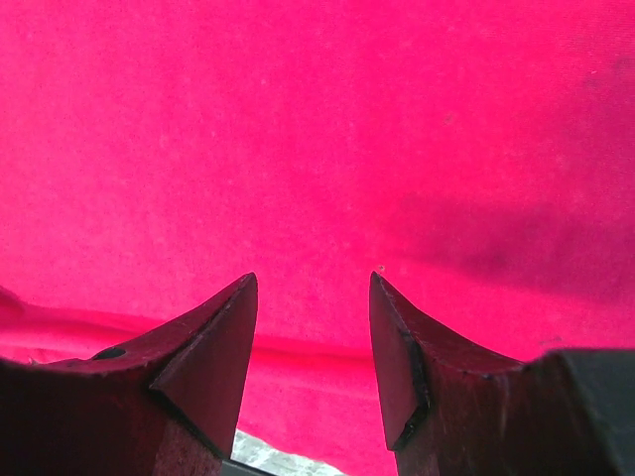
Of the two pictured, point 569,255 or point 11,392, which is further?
point 569,255

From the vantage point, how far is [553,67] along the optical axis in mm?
145

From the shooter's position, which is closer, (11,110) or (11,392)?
(11,392)

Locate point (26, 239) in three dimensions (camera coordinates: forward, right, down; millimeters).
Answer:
(268, -209, 2)

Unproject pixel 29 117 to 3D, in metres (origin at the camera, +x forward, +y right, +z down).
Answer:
(0.228, -0.175, -0.070)

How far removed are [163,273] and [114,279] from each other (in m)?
0.042

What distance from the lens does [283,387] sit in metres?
0.248

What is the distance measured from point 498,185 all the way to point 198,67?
149 mm

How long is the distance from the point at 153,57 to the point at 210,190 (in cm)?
7.1

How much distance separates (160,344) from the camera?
0.082m

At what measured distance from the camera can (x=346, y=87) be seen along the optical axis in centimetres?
17.0

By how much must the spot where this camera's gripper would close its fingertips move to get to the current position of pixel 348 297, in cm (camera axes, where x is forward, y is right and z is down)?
(6.0, 1.8, 1.4)

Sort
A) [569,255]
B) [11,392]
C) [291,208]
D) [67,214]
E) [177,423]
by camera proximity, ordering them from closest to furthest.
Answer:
[11,392]
[177,423]
[569,255]
[291,208]
[67,214]

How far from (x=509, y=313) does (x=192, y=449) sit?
0.157 meters

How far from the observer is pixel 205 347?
0.088 meters

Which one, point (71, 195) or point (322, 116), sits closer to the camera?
point (322, 116)

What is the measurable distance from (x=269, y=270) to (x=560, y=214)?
14.4 cm

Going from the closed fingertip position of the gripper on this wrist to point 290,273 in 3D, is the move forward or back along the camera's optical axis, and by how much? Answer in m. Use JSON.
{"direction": "forward", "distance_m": 0.065}

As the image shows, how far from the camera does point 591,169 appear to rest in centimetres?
15.4

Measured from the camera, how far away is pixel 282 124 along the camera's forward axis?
0.606 ft

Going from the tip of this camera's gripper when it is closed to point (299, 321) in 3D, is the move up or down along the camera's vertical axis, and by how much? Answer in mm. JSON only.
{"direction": "down", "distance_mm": 31}

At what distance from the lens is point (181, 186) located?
21.4cm

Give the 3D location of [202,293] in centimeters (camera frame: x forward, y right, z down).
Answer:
(23.9, -7.5, 3.5)

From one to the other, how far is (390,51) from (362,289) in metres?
0.114

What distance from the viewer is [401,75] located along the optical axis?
16.2cm

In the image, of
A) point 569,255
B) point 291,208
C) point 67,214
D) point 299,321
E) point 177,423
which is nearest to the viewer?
point 177,423

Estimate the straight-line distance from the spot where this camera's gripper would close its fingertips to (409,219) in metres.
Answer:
0.062
